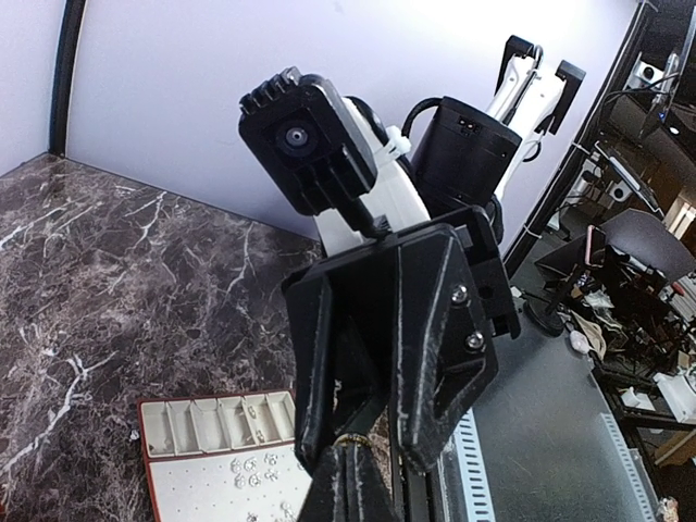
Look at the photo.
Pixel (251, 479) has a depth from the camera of 27.0 centimeters.
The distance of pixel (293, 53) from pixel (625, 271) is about 348.6 centimeters.
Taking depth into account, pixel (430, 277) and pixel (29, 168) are 74.0 centimeters apart.
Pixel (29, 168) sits 51.2 centimeters from the camera.
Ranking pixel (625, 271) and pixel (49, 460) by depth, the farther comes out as pixel (625, 271).
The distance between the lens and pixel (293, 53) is 55.8 centimeters.
